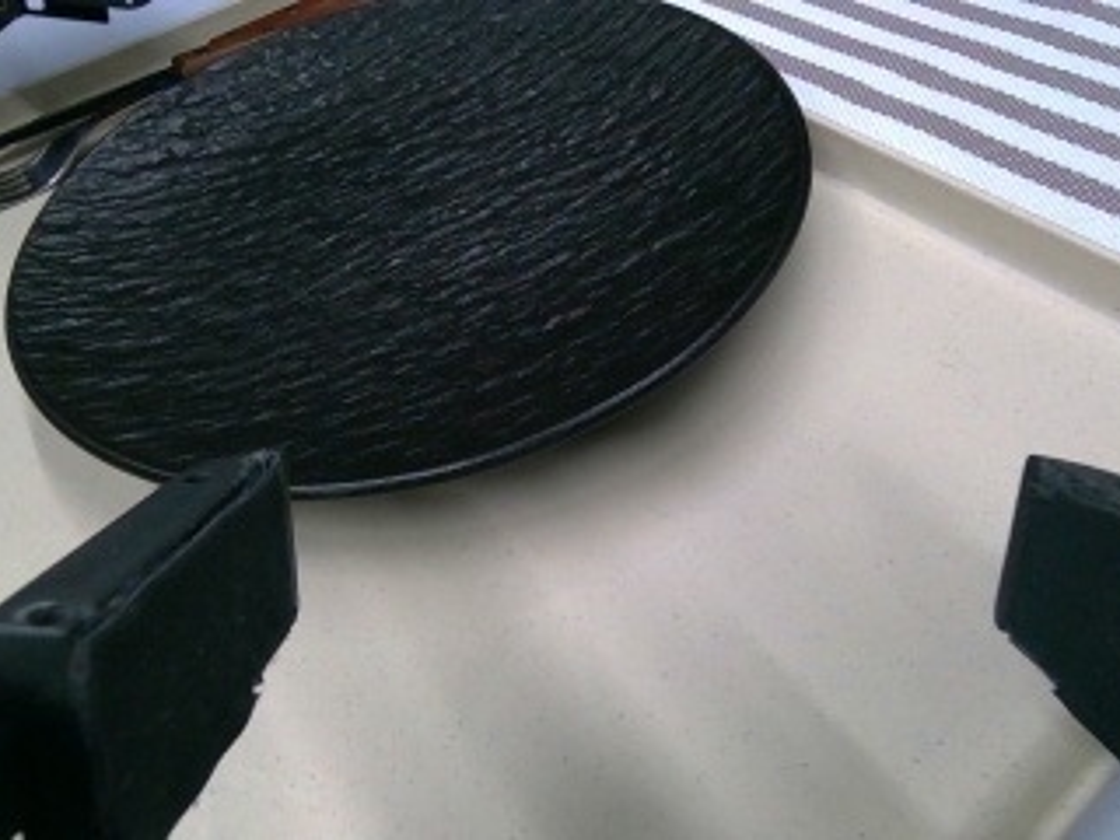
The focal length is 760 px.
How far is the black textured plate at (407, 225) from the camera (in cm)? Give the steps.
Actual size ≈ 20.4 cm
Edge pixels: (19, 370), (800, 110)
Size in pixels = √((800 - 19)² + (370 - 110)²) = 823 px
Distance = focal length · actual size / size in pixels = 760 · 20.4 / 823 = 18.8 cm
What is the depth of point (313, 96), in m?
0.246
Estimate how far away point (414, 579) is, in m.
0.154
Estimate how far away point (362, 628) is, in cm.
14.9
